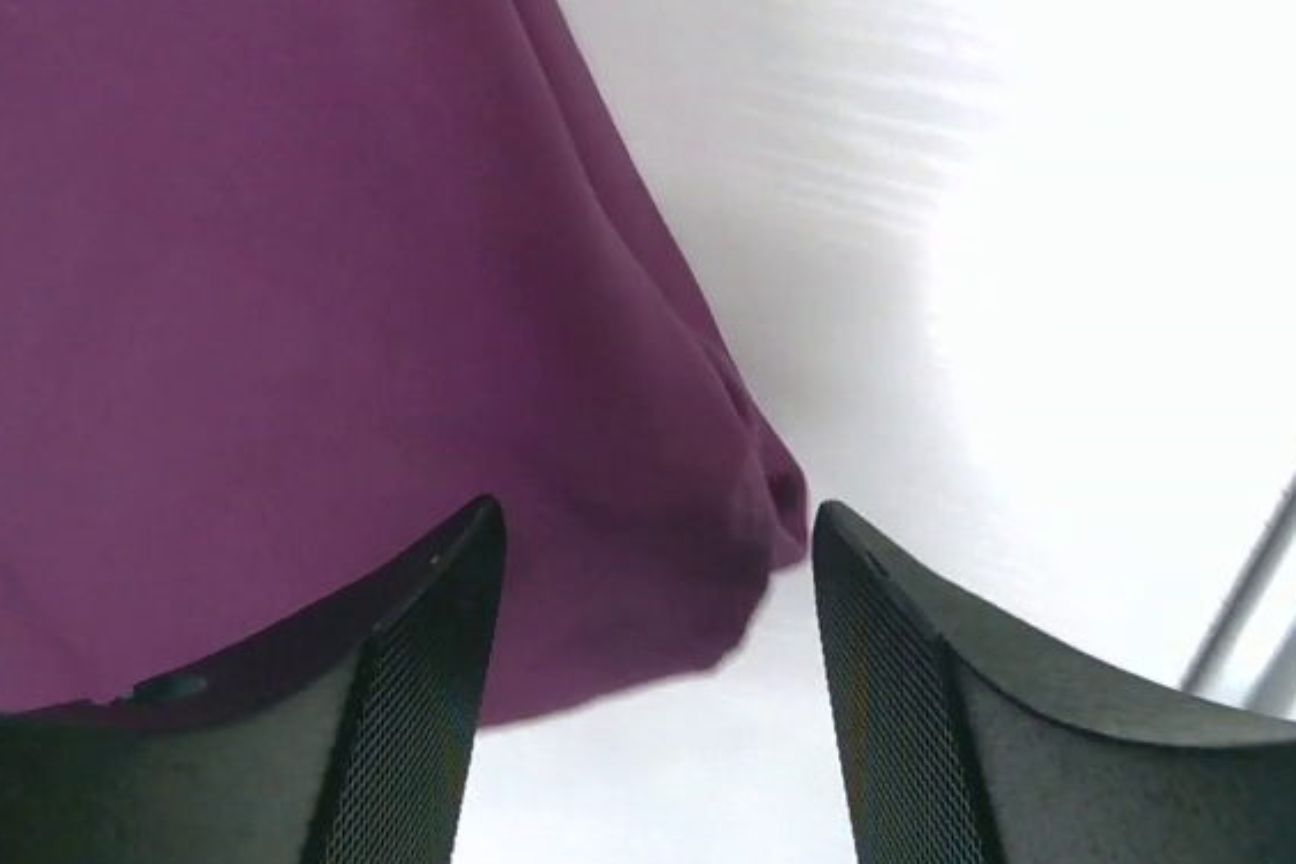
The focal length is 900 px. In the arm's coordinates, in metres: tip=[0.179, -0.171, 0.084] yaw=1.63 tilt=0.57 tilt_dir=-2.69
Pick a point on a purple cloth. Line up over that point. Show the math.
Purple cloth: at (297, 260)
Where the gripper would land: (669, 504)
Offset right in the picture ≈ -0.072 m
Offset up in the picture ≈ 0.038 m
Picture right, in the arm's axes = (cos(yaw), sin(yaw)) = (cos(1.63), sin(1.63)) = (-0.059, 0.998)
Picture up, in the arm's axes = (-sin(yaw), cos(yaw)) = (-0.998, -0.059)
Move = offset right × picture right + offset up × picture up = -0.072 × (-0.059, 0.998) + 0.038 × (-0.998, -0.059) = (-0.034, -0.074) m
New position = tip + move = (0.179, -0.171) + (-0.034, -0.074) = (0.145, -0.245) m
Distance to move = √((-0.034)² + (-0.074)²) = 0.081 m
Lined up before the move (within 0.02 m)? 0.081 ≥ 0.02, so no
